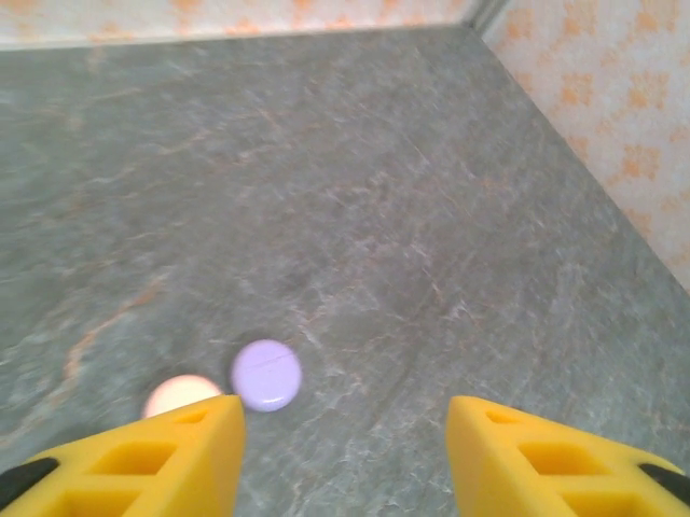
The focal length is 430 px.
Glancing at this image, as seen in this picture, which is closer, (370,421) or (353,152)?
(370,421)

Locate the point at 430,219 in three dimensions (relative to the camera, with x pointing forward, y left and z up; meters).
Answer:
(0.441, -0.095, 0.042)

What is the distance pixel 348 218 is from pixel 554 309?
0.242 meters

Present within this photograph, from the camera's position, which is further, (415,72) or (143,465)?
(415,72)

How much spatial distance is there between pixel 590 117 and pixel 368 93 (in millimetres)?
362

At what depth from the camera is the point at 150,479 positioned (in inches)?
2.37

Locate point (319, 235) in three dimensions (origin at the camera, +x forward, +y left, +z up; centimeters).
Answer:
(38.2, 1.8, 2.2)

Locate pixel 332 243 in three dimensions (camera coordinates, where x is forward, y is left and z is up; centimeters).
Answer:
(38.3, 0.6, 1.4)

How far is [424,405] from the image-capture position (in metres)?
0.343

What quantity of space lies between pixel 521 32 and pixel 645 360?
20.21 inches

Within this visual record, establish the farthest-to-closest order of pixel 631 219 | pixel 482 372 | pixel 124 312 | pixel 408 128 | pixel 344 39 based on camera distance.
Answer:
pixel 631 219 → pixel 344 39 → pixel 408 128 → pixel 482 372 → pixel 124 312

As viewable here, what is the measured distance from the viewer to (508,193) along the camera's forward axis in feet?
1.668

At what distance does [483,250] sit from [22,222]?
406mm

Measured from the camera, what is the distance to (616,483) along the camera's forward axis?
6.0cm

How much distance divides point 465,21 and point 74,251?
67.1 centimetres

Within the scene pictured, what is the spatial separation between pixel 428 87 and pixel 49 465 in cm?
57.1

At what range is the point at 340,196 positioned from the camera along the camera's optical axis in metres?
0.411

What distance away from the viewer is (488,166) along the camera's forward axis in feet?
1.702

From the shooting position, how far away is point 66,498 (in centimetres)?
5.8

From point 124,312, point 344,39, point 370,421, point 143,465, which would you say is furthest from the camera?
point 344,39

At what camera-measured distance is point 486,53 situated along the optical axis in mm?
647

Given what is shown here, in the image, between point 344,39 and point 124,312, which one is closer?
point 124,312

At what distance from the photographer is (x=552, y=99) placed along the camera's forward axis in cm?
66.0
